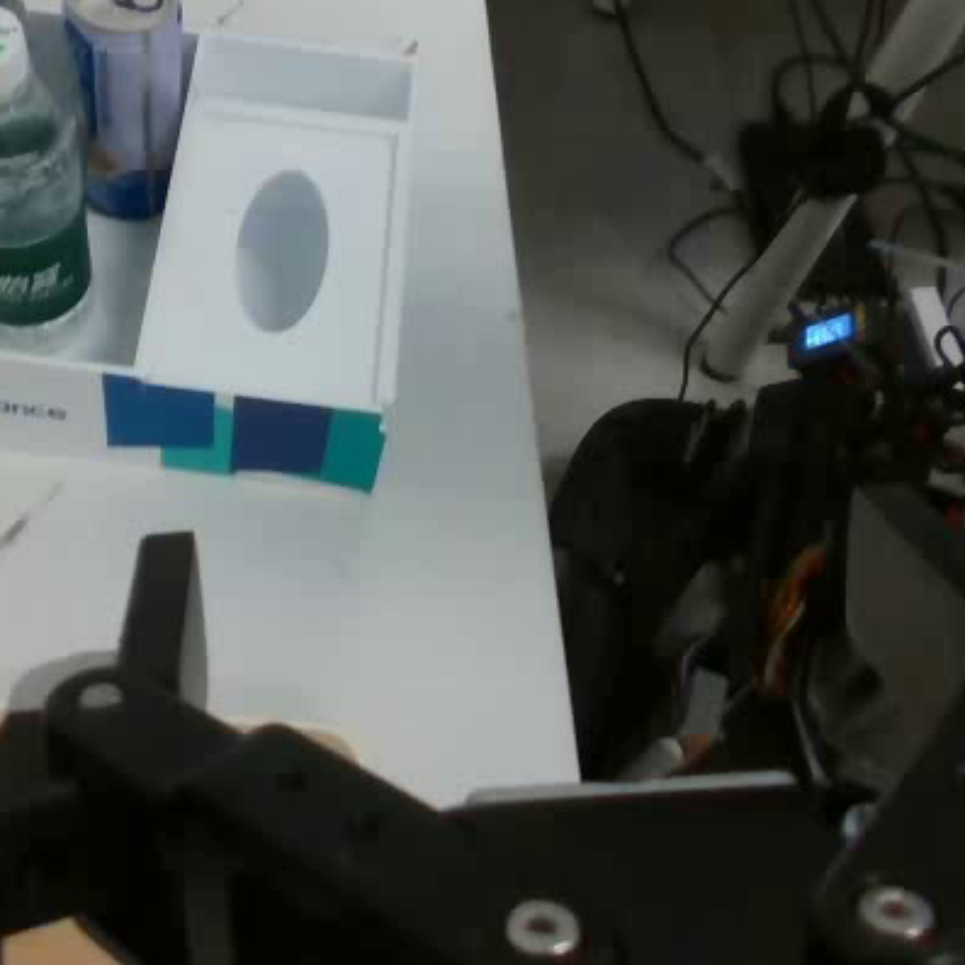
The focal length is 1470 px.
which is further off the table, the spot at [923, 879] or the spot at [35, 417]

The spot at [923, 879]

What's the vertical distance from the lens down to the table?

Around 23.2 inches

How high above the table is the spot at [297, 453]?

Around 1.2 inches

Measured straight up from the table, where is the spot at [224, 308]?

Around 3.0 inches

